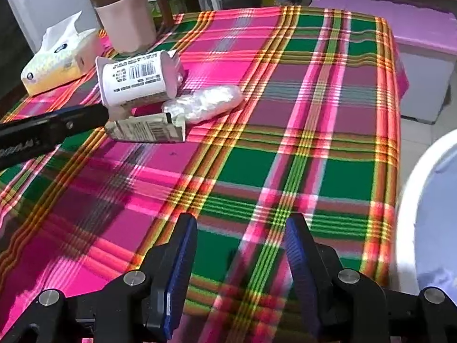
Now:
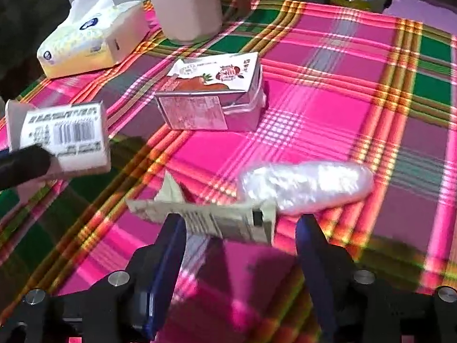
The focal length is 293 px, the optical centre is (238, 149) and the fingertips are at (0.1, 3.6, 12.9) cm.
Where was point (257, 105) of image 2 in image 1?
[174, 75]
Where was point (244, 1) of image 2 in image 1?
[169, 18]
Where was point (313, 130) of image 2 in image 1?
[212, 83]
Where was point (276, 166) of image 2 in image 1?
[181, 96]
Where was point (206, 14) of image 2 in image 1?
[144, 32]
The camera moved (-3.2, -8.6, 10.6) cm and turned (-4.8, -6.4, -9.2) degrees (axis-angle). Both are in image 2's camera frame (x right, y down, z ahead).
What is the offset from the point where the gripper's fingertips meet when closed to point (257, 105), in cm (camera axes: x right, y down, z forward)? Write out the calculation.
In image 1: (174, 75)
Lens distortion: too large to triangulate
Estimated depth: about 20.2 cm
Right of the camera = (x - centre x) * depth / focal length = (257 - 238) * 20.2 / 293 = 1.3 cm
Down from the camera = (y - centre y) * depth / focal length = (105 - 149) * 20.2 / 293 = -3.0 cm
Offset = (right, down, depth) - fingertips = (1.3, -3.0, 20.2) - (0.1, 3.6, 12.9) = (1.2, -6.6, 7.3) cm
Would the fingertips close on that exact spot? no
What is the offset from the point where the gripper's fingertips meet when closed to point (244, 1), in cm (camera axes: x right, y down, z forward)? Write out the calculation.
In image 1: (169, 18)
Lens distortion: too large to triangulate
Estimated depth: about 28.5 cm
Right of the camera: about 0.6 cm
Down from the camera: about -15.9 cm
Offset = (right, down, depth) - fingertips = (0.6, -15.9, 28.5) - (0.1, 3.6, 12.9) = (0.5, -19.5, 15.6) cm
Would the fingertips close on that exact spot? no
